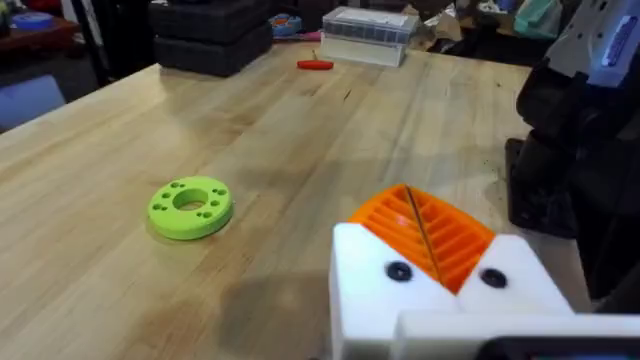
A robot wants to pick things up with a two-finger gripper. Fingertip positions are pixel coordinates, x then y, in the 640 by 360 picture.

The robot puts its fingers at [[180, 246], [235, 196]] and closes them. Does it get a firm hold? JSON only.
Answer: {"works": true}

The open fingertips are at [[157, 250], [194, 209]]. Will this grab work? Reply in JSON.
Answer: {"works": true}

